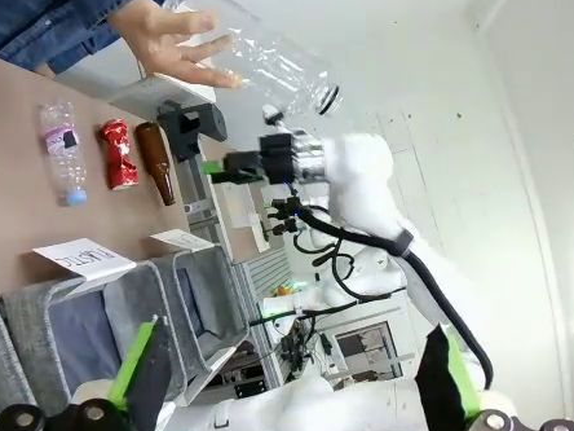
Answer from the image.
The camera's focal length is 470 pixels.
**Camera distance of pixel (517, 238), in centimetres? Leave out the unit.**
306.4

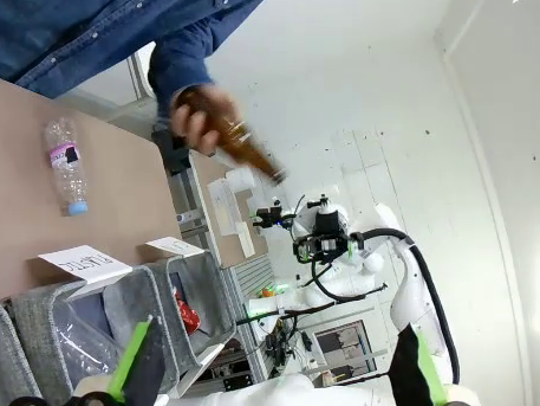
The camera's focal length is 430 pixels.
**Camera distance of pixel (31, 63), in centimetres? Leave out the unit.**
62.7

